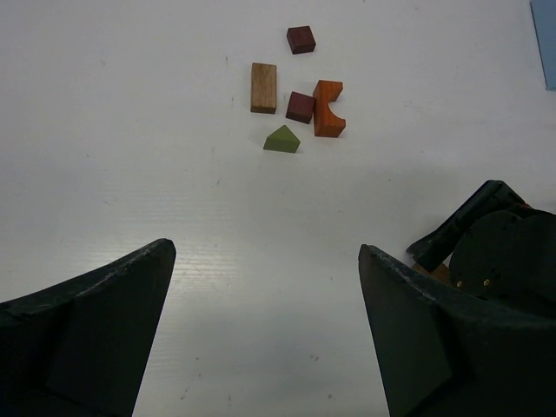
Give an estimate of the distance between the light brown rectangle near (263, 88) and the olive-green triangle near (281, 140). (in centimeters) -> 7.5 cm.
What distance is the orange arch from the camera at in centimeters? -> 39.1 cm.
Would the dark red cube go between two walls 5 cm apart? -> Yes.
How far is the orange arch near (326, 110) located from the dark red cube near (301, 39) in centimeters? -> 10.9 cm.
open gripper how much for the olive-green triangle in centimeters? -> 3.4 cm.
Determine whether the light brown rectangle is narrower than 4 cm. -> Yes.
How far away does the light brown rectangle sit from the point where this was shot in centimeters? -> 40.0 cm.
